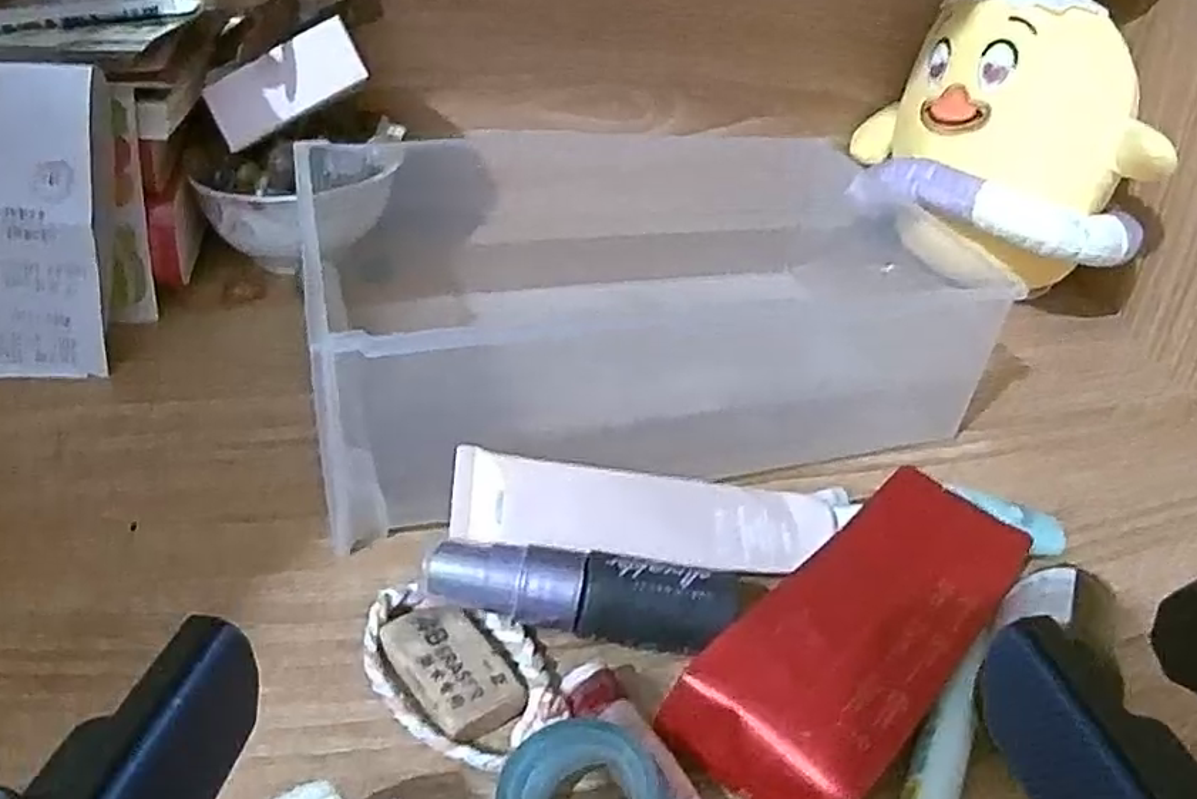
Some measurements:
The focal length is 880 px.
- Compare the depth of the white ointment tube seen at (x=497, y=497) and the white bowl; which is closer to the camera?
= white ointment tube
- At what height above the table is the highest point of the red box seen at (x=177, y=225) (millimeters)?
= 54
